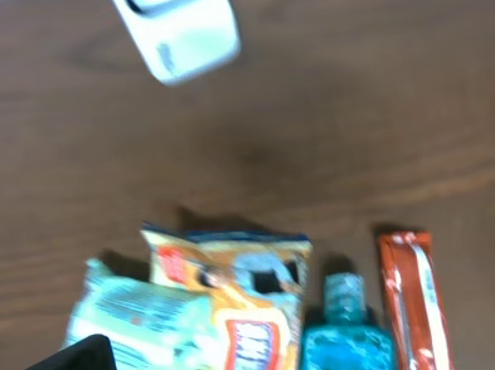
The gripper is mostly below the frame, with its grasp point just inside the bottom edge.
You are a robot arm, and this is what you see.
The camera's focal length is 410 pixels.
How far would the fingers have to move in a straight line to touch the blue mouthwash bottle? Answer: 218 mm
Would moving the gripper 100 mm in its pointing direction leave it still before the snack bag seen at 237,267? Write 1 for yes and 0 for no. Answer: 1
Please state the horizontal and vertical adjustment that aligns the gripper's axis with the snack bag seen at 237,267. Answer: 50 mm left, 93 mm down
